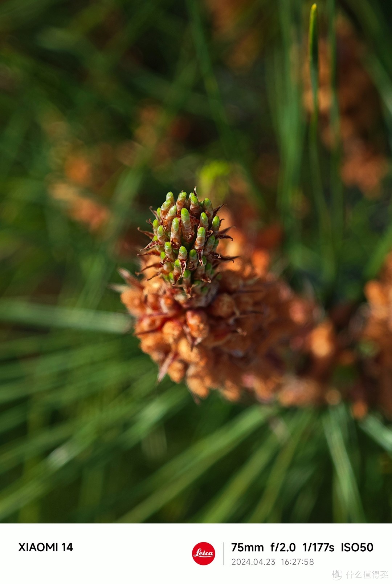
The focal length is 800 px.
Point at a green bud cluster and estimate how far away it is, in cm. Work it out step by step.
Position in the image: (186, 243)
Edges: (182, 191), (191, 298)
Size in pixels = √((191 - 182)² + (298 - 191)²) = 107 px
Physical size ≈ 1.8 cm
Distance = focal length × physical size / size in pixels = 800 × 1.8 / 107 = 13.5 cm
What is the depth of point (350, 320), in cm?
20.1
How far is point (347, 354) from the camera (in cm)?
19.6
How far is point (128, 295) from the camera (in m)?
0.157
